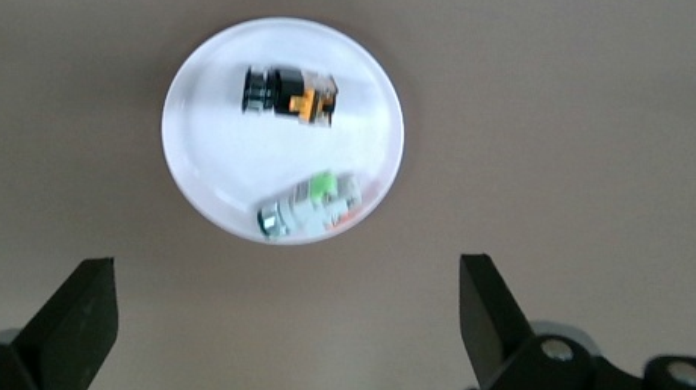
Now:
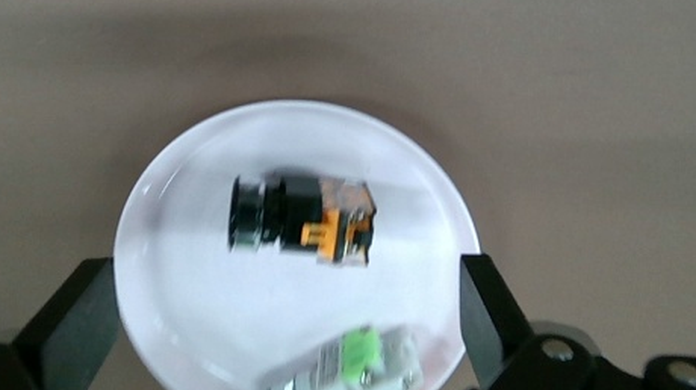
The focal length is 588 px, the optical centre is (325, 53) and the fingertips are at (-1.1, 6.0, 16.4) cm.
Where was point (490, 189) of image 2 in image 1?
[414, 86]
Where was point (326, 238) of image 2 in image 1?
[305, 107]
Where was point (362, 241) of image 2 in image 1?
[328, 110]
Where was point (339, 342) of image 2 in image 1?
[309, 181]
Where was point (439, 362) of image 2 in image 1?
[372, 193]
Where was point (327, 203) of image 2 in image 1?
[307, 85]
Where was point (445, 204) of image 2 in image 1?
[384, 94]
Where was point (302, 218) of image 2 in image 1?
[291, 92]
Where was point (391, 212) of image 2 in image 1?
[347, 96]
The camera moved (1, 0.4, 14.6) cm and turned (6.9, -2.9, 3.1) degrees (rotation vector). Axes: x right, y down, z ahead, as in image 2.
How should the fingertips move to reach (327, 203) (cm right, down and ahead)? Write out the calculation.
In image 1: (307, 85)
Lens distortion: small
Without the rotation = (307, 85) rotated by (-6.9, 2.9, -3.1) degrees = (340, 157)
Parallax in y = 157 - 203 = -46 px
Pixels from centre = 157 - 53 = 104 px
Depth = (focal length * move down - pixels from centre * move ahead) / parallax = (588 * 0.4 - 104 * 14.6) / (-46) = (235.2 - 1518.4) / (-46) = -1283.2 / (-46) = 27.9 cm
Right of the camera = (x - centre x) * depth / focal length = (327 - 325) * 27.9 / 588 = 0.1 cm
Down from the camera = (y - centre y) * depth / focal length = (203 - 53) * 27.9 / 588 = 7.1 cm
From the fingertips = (right, down, depth) - fingertips = (0.1, 7.1, 27.9) - (-1.1, 6.0, 16.4) = (1.2, 1.1, 11.5) cm
Would closing now pinch that exact spot? no
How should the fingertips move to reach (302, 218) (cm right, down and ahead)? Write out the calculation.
In image 1: (291, 92)
Lens distortion: small
Without the rotation = (291, 92) rotated by (-6.9, 2.9, -3.1) degrees = (325, 165)
Parallax in y = 165 - 218 = -53 px
Pixels from centre = 165 - 53 = 112 px
Depth = (focal length * move down - pixels from centre * move ahead) / parallax = (588 * 0.4 - 112 * 14.6) / (-53) = (235.2 - 1635.2) / (-53) = -1400 / (-53) = 26.4 cm
Right of the camera = (x - centre x) * depth / focal length = (302 - 325) * 26.4 / 588 = -1.0 cm
Down from the camera = (y - centre y) * depth / focal length = (218 - 53) * 26.4 / 588 = 7.4 cm
From the fingertips = (right, down, depth) - fingertips = (-1.0, 7.4, 26.4) - (-1.1, 6.0, 16.4) = (0.1, 1.4, 10.0) cm
Would closing now pinch that exact spot? no
